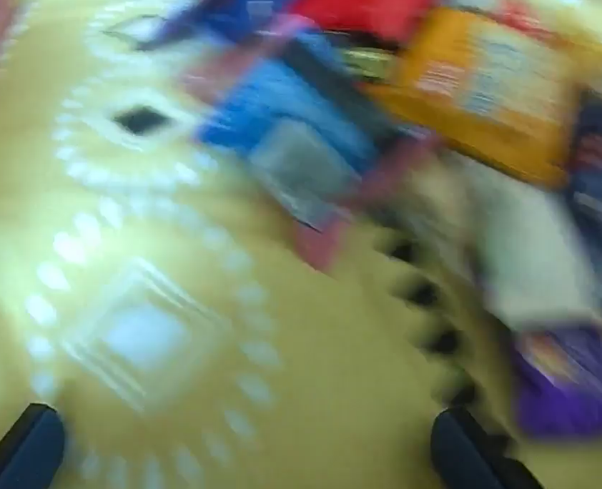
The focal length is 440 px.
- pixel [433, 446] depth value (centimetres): 9.1
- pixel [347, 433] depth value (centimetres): 9.2
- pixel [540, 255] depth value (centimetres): 12.4
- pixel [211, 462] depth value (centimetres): 8.3
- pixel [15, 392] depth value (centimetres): 8.5
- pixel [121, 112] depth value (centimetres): 15.7
